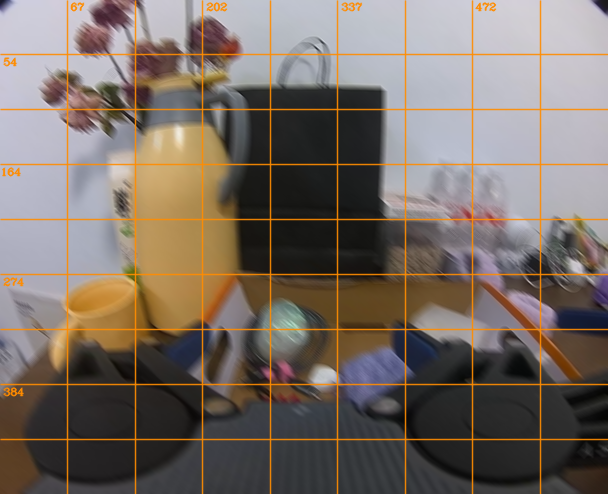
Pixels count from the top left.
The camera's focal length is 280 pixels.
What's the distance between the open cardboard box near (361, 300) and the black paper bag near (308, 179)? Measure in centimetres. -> Straight line: 20.3 cm.
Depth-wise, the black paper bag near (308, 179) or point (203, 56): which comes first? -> Point (203, 56) is closest.
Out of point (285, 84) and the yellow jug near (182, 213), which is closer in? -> The yellow jug near (182, 213), I think.
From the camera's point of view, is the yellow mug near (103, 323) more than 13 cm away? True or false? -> true
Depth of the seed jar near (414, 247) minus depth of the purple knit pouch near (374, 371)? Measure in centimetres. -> Around 19.4 cm deeper.
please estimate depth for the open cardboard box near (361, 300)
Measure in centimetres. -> I'd estimate 33.7 cm.
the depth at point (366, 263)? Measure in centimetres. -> Depth: 45.5 cm.
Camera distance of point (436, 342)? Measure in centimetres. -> I'd estimate 10.2 cm.
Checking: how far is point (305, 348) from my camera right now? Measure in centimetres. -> About 26.5 cm from the camera.
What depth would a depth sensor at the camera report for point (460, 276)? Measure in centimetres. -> It's about 40.2 cm away.
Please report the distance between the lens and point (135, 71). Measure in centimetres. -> Close to 27.3 cm.
